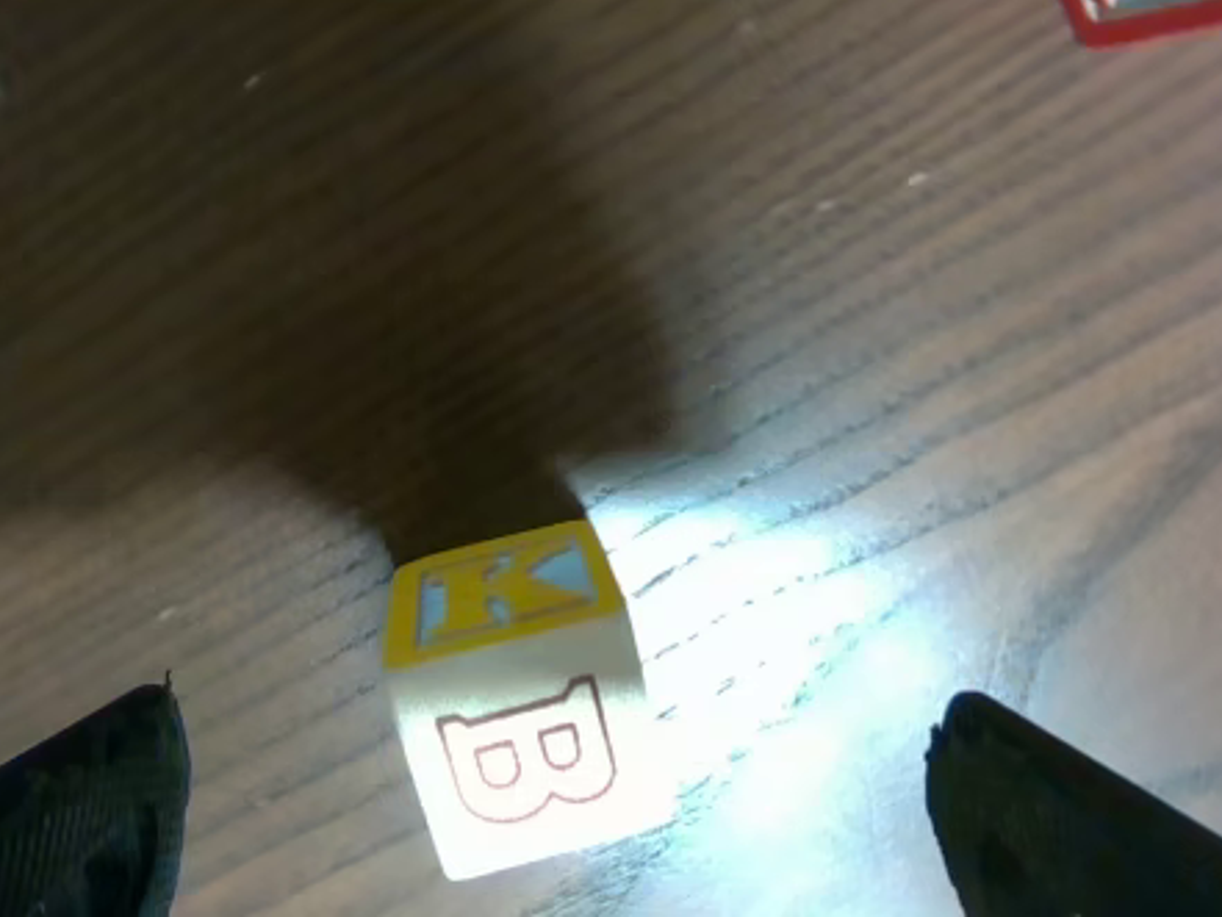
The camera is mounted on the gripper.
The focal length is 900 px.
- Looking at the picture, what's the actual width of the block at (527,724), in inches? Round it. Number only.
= 1
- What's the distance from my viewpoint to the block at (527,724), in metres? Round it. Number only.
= 0.11
